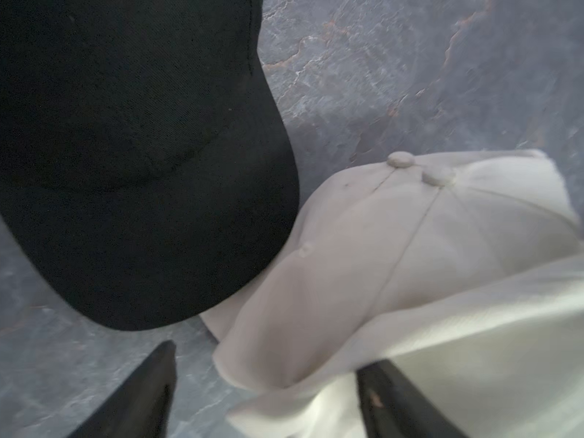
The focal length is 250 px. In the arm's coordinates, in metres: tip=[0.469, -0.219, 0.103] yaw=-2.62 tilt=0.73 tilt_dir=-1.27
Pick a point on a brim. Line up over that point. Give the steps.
Brim: at (144, 254)
Where the gripper would land: (237, 321)
Gap right in the image ≈ -0.058 m
Gap up in the image ≈ 0.040 m
Image right, in the arm's axes = (cos(yaw), sin(yaw)) = (cos(-2.62), sin(-2.62)) = (-0.867, -0.498)
Image up, in the arm's axes = (-sin(yaw), cos(yaw)) = (0.498, -0.867)
Move = gap right * image right + gap up * image up = -0.058 * (-0.867, -0.498) + 0.040 * (0.498, -0.867) = (0.070, -0.006) m
Target = tip + move = (0.469, -0.219) + (0.070, -0.006) = (0.539, -0.225) m
Distance to move = sqrt(0.070^2 + (-0.006)^2) = 0.070 m
Lined up before the move (within 0.02 m)? 0.070 >= 0.02, so no
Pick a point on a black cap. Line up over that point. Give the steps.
Black cap: at (105, 113)
Where the gripper would land: (237, 321)
Gap right in the image ≈ -0.067 m
Gap up in the image ≈ 0.092 m
Image right, in the arm's axes = (cos(yaw), sin(yaw)) = (cos(-2.62), sin(-2.62)) = (-0.867, -0.498)
Image up, in the arm's axes = (-sin(yaw), cos(yaw)) = (0.498, -0.867)
Move = gap right * image right + gap up * image up = -0.067 * (-0.867, -0.498) + 0.092 * (0.498, -0.867) = (0.104, -0.046) m
Target = tip + move = (0.469, -0.219) + (0.104, -0.046) = (0.573, -0.265) m
Distance to move = sqrt(0.104^2 + (-0.046)^2) = 0.114 m
Lined up before the move (within 0.02 m)? 0.114 >= 0.02, so no
